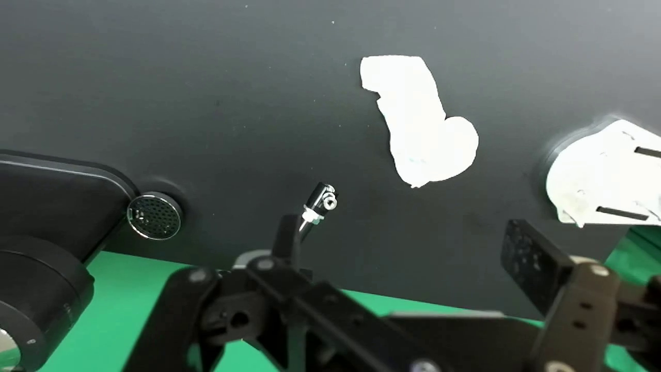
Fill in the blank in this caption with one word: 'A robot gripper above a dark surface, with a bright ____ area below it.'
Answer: Green
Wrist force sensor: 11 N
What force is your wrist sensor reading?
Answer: 11 N
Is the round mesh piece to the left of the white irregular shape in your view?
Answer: Yes, it's to the left.
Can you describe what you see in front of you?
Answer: I'm looking at a dark, flat surface with a bright green area along the bottom of the view. A white, irregularly shaped item lies on the dark surface, with a round metal mesh piece to the left and a white object with dark slots at the right. Black gripper parts reach in from the bottom edge.
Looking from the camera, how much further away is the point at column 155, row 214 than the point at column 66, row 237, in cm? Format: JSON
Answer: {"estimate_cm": 12.4}
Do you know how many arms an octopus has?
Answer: An octopus has eight arms.
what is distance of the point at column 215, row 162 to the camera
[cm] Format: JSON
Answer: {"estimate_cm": 63.5}
